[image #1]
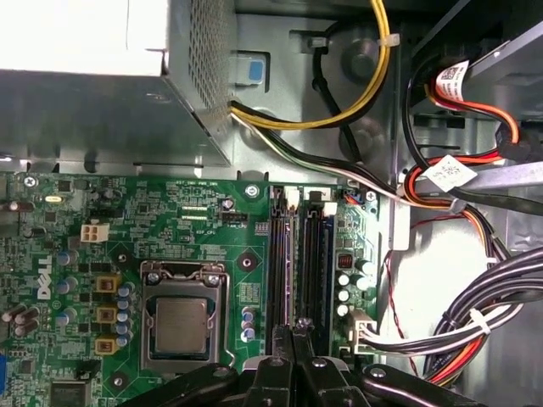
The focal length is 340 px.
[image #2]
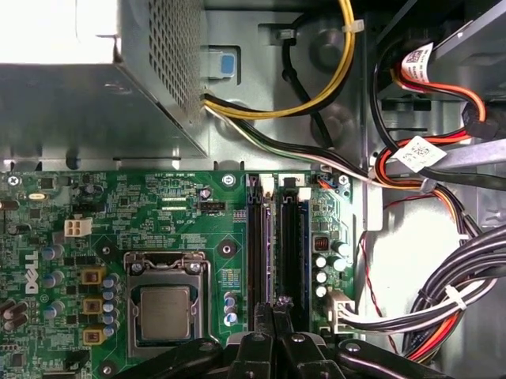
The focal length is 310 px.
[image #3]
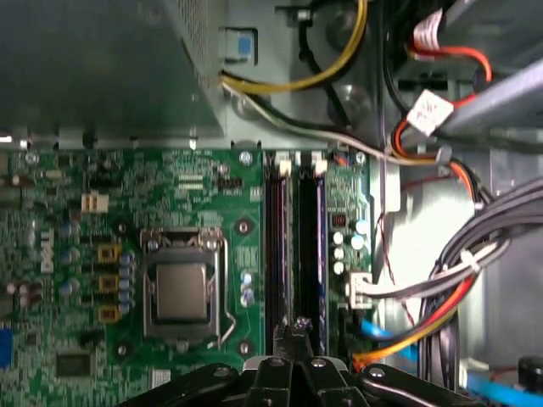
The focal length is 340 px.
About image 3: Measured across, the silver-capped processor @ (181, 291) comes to 1.2 in.
